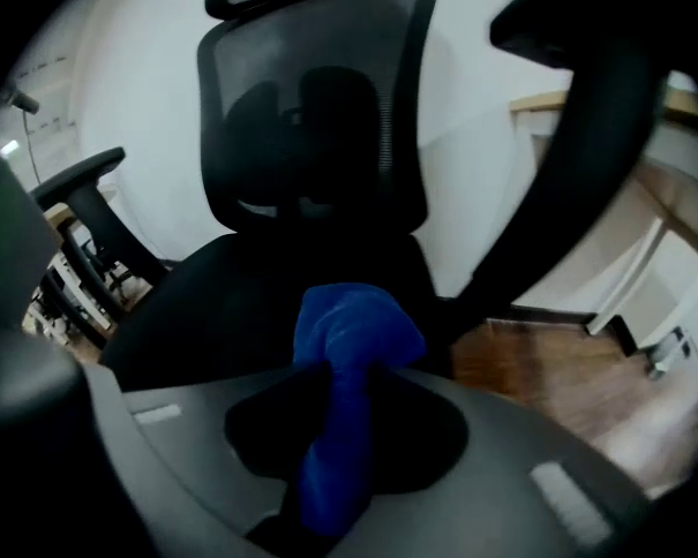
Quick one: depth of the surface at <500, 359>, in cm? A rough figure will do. Roughly 41 cm from the viewpoint.
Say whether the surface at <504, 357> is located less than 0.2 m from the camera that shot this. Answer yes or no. no
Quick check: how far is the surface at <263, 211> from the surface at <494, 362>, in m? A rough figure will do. It's about 0.74 m.
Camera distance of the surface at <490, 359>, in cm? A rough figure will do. Approximately 42 cm.
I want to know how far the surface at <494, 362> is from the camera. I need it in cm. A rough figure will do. Approximately 41 cm.
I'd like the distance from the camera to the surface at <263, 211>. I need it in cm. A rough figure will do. Close to 33 cm.
